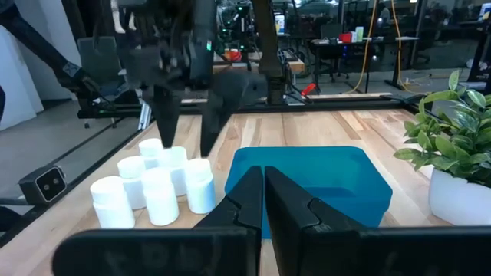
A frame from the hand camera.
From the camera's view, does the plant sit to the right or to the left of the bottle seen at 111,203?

right

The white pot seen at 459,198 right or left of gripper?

right

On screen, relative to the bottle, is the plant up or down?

up

